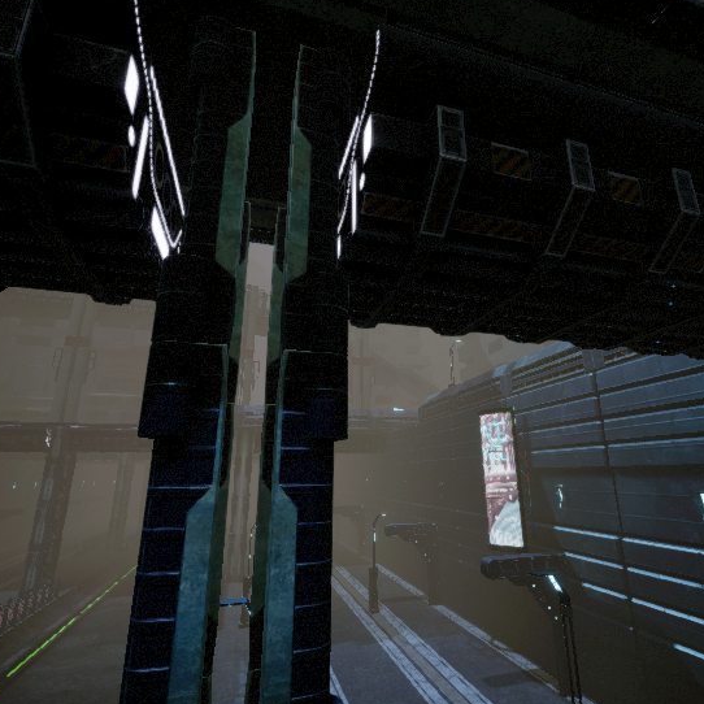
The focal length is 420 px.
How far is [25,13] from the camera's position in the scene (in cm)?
283

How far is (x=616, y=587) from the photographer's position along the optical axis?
14012 mm

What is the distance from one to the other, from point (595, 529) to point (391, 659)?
1098 centimetres

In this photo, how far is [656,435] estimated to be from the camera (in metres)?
13.0

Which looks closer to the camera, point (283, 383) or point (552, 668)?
point (283, 383)

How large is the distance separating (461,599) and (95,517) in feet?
267

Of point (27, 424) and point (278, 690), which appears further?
point (27, 424)

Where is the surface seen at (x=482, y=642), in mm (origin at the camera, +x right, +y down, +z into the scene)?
(6612, 14590, 20348)

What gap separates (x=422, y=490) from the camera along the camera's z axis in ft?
101

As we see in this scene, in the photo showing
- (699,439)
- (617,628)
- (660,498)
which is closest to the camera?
(699,439)

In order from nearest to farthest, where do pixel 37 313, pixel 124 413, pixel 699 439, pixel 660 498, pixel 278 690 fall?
1. pixel 278 690
2. pixel 699 439
3. pixel 660 498
4. pixel 37 313
5. pixel 124 413

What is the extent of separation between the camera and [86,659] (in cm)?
2269

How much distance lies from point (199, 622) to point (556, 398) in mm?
18035

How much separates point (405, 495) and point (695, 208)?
32909 millimetres

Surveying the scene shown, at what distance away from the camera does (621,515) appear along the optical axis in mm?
14268

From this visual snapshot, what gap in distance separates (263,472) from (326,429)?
2658 millimetres

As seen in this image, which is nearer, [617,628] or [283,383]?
[283,383]

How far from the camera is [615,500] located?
14580 mm

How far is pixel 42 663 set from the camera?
73.5ft

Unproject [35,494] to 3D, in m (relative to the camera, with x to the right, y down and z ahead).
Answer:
(-42.90, 19.50, 59.22)

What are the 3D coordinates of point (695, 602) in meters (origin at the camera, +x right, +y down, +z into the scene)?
(10.02, 7.29, 11.44)

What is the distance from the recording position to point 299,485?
9.49 feet

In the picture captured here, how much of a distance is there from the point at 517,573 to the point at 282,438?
16655 mm
